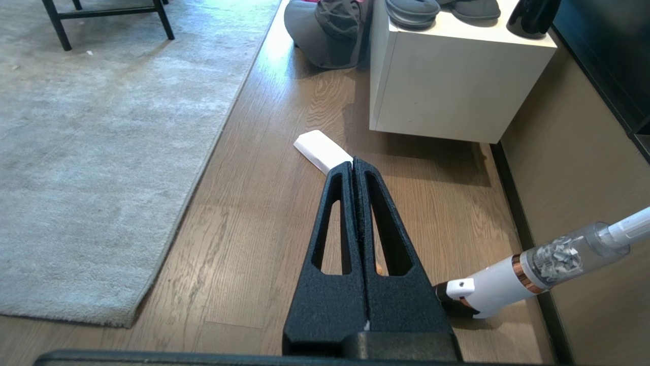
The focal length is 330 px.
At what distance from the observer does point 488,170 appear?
1037mm

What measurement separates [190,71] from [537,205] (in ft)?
4.042

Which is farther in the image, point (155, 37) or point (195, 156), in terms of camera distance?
point (155, 37)

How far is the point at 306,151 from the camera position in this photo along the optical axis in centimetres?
100.4

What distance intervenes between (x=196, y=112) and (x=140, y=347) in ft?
2.374

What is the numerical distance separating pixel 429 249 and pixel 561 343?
328 mm

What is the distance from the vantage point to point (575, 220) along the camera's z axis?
26.65 inches

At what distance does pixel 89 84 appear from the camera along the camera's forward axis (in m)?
1.167

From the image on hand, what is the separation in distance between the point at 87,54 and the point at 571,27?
63.50 inches

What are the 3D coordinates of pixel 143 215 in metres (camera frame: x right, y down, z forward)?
(-0.465, 0.084, 0.841)

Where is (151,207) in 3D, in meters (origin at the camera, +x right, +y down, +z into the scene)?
(-0.456, 0.065, 0.858)

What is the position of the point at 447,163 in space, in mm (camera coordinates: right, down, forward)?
(393, -61, 1042)

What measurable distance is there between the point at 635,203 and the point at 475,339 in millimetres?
393

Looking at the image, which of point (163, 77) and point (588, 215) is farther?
point (163, 77)

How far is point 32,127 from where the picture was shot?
1014 millimetres

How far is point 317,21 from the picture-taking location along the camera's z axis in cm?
119.3

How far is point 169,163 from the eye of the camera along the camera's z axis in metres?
0.957

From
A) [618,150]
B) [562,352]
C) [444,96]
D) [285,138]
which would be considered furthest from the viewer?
[285,138]

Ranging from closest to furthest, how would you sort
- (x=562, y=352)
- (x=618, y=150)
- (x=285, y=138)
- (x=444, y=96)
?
(x=618, y=150) → (x=562, y=352) → (x=444, y=96) → (x=285, y=138)

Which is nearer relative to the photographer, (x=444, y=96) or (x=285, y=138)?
(x=444, y=96)

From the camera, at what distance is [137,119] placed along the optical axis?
3.500 feet

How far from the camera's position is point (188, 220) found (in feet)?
2.772

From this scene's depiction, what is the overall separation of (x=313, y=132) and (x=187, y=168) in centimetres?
39.3
